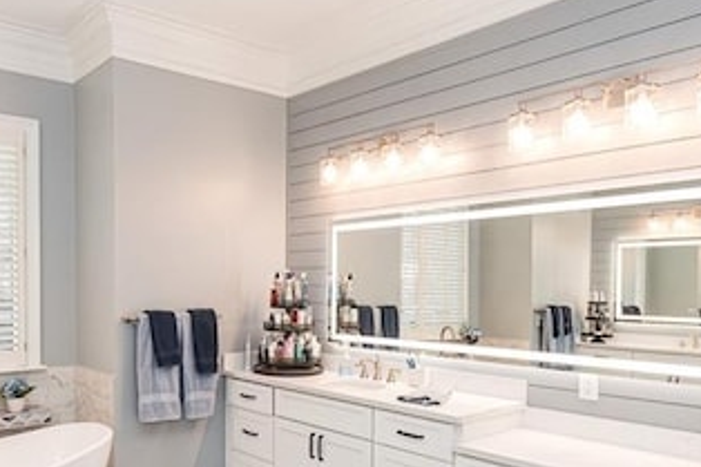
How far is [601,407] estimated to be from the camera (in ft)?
9.55

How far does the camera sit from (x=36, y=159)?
376cm

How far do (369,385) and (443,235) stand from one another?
3.07ft

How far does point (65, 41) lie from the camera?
154 inches

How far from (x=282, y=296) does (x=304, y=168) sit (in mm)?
945

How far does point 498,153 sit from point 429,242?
61cm

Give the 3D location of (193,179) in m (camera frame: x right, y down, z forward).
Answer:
(-1.02, -0.33, 3.94)

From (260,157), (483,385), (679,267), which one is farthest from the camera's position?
(260,157)

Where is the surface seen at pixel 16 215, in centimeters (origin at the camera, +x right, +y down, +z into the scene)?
(-209, -12, 366)

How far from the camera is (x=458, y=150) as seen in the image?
357 centimetres

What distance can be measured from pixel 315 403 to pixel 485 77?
6.30 feet

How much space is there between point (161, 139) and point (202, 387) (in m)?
1.56

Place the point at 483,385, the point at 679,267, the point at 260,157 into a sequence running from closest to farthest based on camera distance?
the point at 679,267 < the point at 483,385 < the point at 260,157

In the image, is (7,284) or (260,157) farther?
(260,157)

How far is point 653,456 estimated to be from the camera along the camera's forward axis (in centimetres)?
268

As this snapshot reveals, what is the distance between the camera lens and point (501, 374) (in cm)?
327

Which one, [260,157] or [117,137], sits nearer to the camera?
[117,137]

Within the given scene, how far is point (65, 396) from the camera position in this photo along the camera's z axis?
148 inches

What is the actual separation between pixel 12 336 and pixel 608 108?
135 inches

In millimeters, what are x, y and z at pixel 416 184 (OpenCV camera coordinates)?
(345, -264, 3771)

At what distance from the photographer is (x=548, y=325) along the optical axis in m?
3.16

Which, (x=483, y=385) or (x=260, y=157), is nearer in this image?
(x=483, y=385)

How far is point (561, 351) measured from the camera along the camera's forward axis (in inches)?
122
